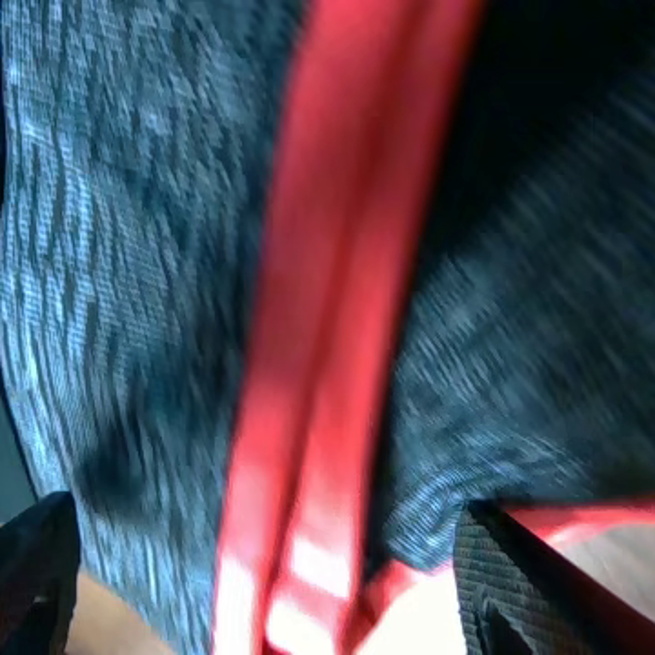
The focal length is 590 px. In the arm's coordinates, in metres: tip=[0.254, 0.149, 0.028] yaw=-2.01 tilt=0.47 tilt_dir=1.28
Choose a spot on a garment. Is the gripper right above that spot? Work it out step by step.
Garment: at (623, 366)
Spot straight below the gripper: (322, 454)
Offset right in the picture: about 0.044 m
Offset up in the picture: about 0.028 m
Picture right, in the arm's axes = (cos(yaw), sin(yaw)) = (cos(-2.01), sin(-2.01)) = (-0.425, -0.905)
Picture up, in the arm's axes = (-sin(yaw), cos(yaw)) = (0.905, -0.425)
Move = offset right * picture right + offset up * picture up = 0.044 * (-0.425, -0.905) + 0.028 * (0.905, -0.425) = (0.007, -0.052) m
Target = tip + move = (0.254, 0.149) + (0.007, -0.052) = (0.261, 0.097) m
Distance to move = sqrt(0.007^2 + (-0.052)^2) = 0.052 m
Lined up (within 0.02 m)? 0.052 >= 0.02, so no
